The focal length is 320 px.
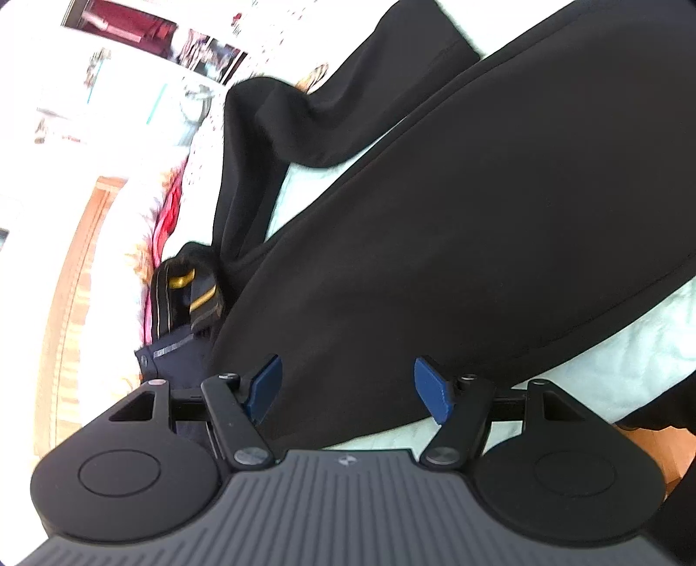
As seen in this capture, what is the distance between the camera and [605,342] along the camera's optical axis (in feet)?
0.380

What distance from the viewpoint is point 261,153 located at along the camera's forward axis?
0.393 metres

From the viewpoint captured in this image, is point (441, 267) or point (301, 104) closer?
point (441, 267)

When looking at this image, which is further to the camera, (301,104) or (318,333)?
(301,104)

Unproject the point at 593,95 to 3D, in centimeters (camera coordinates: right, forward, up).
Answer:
(13.1, 11.4, 10.2)

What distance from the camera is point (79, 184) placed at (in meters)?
1.466

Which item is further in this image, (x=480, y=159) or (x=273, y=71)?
(x=273, y=71)

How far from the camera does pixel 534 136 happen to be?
14.5 centimetres

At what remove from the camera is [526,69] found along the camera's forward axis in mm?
144

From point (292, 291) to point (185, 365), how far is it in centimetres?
31.6

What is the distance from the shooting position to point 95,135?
171.7 centimetres

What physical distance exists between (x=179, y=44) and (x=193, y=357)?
95.30 inches

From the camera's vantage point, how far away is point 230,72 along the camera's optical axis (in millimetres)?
1951

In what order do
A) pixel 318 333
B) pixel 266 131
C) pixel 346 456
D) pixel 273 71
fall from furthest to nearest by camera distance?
pixel 273 71 > pixel 266 131 > pixel 318 333 > pixel 346 456

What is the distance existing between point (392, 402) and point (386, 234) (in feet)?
0.371

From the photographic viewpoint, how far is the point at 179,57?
170.8 cm

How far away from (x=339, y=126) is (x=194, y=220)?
64.0 centimetres

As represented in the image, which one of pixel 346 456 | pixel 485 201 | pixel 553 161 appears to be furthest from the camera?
pixel 485 201

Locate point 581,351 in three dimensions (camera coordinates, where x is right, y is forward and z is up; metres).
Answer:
(0.105, 0.117, -0.030)

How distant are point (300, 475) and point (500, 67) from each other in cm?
24.0

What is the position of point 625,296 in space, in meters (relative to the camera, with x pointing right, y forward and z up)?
(0.121, 0.103, -0.005)

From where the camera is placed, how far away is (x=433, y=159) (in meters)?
0.201
